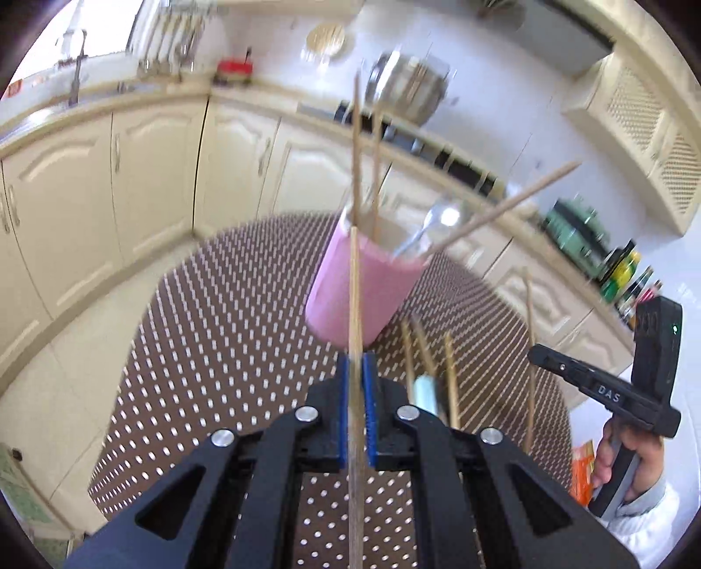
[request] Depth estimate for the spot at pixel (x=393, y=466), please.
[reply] It's 67 mm away.
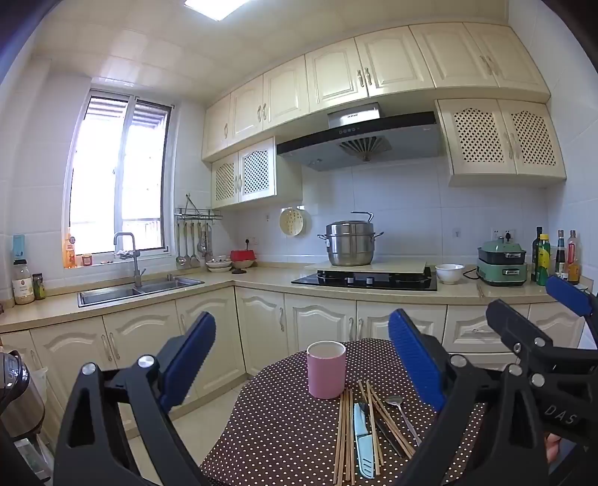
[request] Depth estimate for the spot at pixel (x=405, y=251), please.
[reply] It's 1365 mm away.
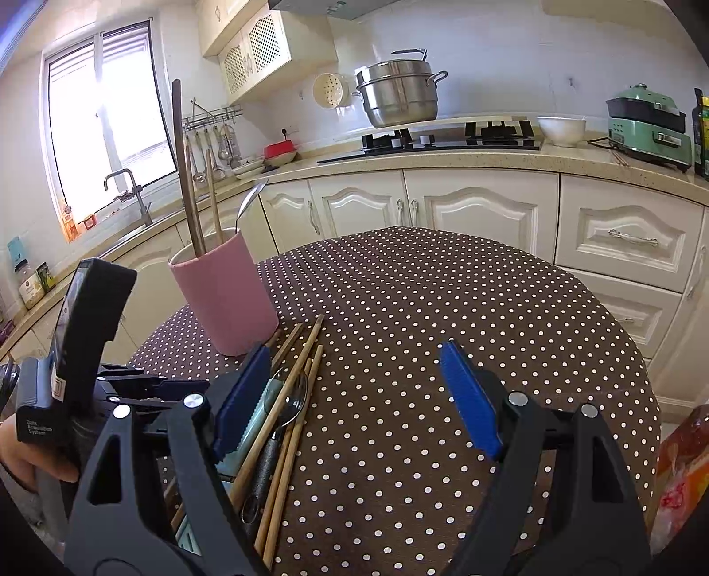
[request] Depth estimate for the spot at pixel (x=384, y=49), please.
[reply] It's 972 mm away.
